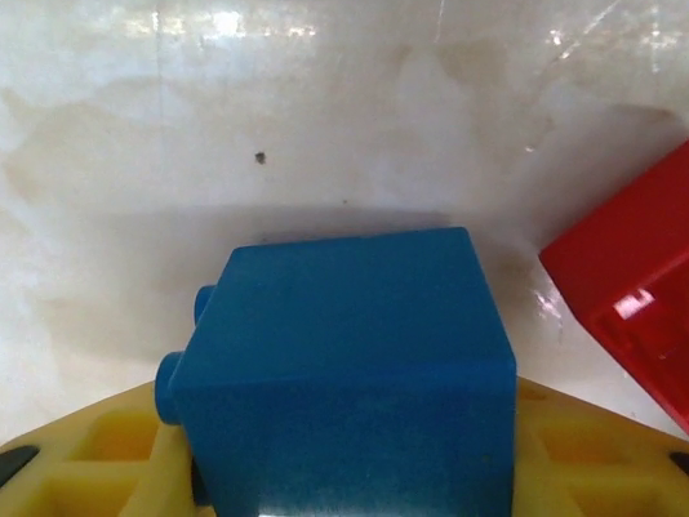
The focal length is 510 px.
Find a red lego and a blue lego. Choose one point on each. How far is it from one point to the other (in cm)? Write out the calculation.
Red lego: at (661, 272), depth ~ 6.4 cm
Blue lego: at (343, 380), depth ~ 5.7 cm
Gap in the image plane ~ 4.2 cm
Depth gap = 6.4 - 5.7 = 0.7 cm
Total distance = sqrt(gap in the image plane**2 + depth gap**2) = sqrt(4.2**2 + 0.7**2) = 4.3 cm
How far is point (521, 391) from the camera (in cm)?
8.1
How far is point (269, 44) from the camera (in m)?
0.076
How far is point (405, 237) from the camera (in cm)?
8.3
